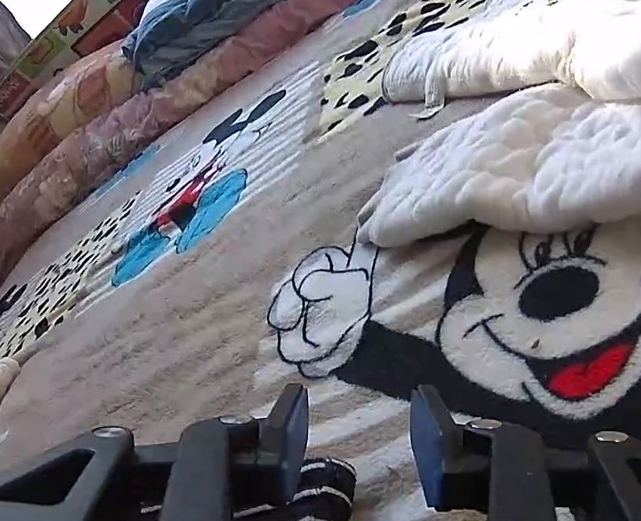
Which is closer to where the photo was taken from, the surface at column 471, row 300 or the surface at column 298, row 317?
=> The surface at column 471, row 300.
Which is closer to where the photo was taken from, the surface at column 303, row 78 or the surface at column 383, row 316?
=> The surface at column 383, row 316.
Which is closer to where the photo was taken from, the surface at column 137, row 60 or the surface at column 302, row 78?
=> The surface at column 302, row 78.
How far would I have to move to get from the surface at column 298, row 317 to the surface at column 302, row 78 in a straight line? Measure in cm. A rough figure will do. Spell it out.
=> Fifty centimetres.
